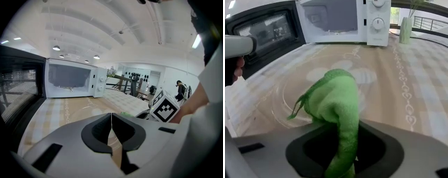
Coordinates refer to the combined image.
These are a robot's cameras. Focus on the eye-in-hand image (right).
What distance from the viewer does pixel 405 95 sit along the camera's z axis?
0.143m

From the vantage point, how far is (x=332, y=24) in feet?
1.751

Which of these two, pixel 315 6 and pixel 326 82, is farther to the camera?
pixel 315 6

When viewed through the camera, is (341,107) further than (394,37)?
No

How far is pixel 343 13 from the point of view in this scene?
1.432 feet

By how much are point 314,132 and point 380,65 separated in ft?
0.761

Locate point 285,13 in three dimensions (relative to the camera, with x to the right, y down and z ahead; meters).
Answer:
(-0.257, -0.344, 0.304)

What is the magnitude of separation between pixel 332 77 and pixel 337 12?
0.587 meters

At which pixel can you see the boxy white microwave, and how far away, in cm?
(353,13), 41.0 cm

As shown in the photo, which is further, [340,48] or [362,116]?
[340,48]

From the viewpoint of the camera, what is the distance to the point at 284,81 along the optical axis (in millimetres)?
244

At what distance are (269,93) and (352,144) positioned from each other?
9.32 inches

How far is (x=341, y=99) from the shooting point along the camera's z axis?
3.88 inches

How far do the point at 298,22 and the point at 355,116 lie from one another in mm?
505

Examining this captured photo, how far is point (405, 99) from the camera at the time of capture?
13.7cm

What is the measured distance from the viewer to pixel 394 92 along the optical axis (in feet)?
0.505

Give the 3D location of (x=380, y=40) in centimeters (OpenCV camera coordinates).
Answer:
(16.4, -18.0, 27.2)

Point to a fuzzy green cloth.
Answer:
(333, 102)

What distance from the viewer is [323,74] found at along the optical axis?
0.234 metres
